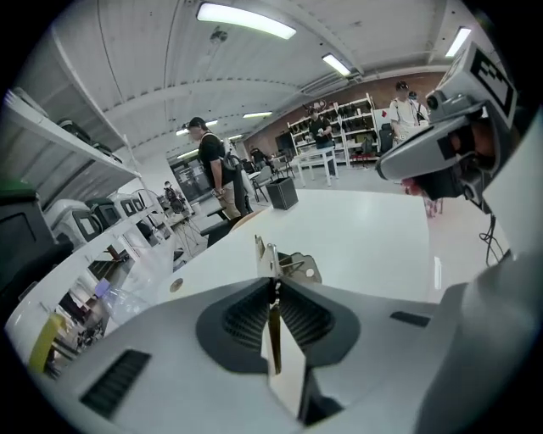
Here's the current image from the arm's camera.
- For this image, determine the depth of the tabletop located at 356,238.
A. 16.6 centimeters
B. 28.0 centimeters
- B
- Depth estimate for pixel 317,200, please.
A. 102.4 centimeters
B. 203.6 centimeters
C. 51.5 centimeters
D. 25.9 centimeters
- C
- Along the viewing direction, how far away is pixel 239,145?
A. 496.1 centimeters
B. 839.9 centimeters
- A
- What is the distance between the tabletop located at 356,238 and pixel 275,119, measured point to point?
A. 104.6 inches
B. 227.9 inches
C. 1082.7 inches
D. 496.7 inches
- B
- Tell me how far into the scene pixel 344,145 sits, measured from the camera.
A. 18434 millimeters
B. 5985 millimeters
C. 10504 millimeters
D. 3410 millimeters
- D
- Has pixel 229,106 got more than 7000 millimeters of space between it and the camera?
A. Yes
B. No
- B
